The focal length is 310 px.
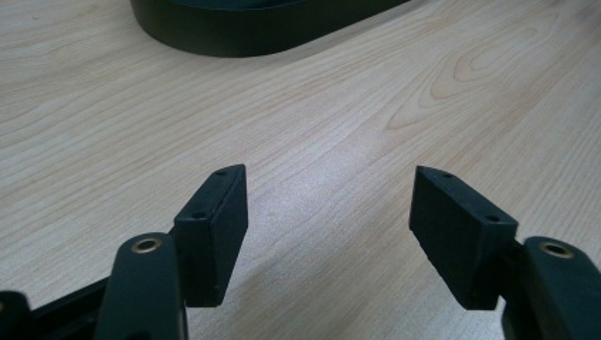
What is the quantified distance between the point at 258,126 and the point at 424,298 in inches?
4.40

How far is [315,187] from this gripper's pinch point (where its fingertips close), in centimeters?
3.1

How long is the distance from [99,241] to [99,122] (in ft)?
0.228

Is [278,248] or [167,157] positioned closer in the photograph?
[278,248]

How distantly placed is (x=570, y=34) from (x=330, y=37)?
0.209 metres

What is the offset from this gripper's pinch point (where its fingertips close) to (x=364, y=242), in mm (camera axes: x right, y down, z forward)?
(17, 23, 16)

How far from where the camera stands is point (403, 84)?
0.199 metres

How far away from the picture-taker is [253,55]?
0.203 meters

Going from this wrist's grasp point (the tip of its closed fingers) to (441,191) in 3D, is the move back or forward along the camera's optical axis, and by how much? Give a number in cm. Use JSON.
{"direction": "back", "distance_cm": 3.2}

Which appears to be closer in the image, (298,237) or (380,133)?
(298,237)

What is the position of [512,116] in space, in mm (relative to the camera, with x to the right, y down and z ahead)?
(129, -33, 187)

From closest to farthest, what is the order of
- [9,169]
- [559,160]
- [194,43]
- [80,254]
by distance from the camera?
1. [80,254]
2. [9,169]
3. [559,160]
4. [194,43]

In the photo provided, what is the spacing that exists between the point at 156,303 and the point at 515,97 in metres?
0.231

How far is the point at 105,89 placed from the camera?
0.571ft

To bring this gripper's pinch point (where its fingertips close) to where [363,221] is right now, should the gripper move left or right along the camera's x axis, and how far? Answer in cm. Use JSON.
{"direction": "right", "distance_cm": 1.8}

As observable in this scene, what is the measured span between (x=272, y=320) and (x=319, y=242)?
3.5cm

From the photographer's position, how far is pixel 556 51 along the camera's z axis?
9.43 inches

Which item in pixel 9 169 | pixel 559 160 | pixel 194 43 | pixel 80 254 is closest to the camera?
pixel 80 254

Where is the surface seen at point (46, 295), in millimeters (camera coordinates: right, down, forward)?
(-90, 44, 108)

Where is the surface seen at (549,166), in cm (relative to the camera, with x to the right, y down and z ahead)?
(13.3, -0.2, 16.3)

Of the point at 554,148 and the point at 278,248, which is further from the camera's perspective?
the point at 554,148

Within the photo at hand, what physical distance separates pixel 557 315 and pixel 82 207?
156 mm

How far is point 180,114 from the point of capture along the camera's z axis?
0.167 meters

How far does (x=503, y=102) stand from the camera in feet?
0.638

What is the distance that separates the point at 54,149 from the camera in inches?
5.75

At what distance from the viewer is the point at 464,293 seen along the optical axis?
2.86 inches

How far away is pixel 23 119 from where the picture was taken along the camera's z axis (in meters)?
0.156
